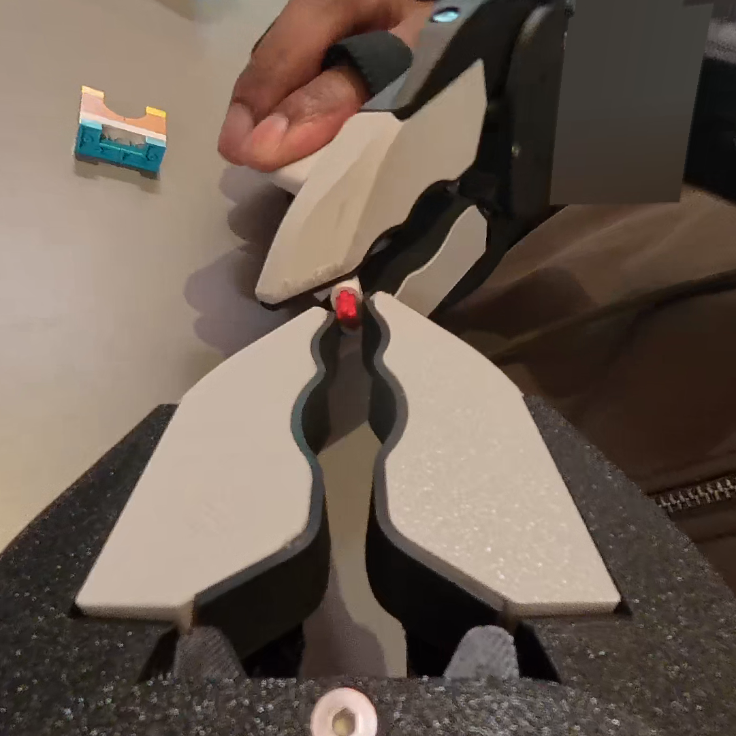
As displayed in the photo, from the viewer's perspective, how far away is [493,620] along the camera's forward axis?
6.5 centimetres

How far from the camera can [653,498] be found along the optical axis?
7.14 inches

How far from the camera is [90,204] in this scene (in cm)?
20.3

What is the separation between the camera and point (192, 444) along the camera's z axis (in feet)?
0.282

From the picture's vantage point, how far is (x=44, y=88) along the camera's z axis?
0.731ft

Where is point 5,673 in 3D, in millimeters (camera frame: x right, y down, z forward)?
(-38, 32, 57)

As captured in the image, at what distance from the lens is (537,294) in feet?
0.877

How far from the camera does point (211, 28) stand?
32.0cm

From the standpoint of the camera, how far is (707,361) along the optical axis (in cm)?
20.2

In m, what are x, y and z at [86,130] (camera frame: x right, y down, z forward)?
(-0.110, -0.093, 0.206)

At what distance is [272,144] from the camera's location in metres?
0.149

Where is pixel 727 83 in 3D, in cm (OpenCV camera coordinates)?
(10.4, -8.3, 16.0)
